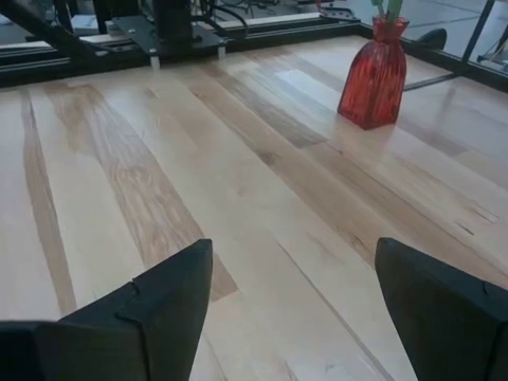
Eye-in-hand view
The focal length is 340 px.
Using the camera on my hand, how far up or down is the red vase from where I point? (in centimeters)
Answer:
Up: 3.8 cm
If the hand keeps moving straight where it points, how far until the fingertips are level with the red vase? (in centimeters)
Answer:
28.6 cm
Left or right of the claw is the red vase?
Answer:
Right
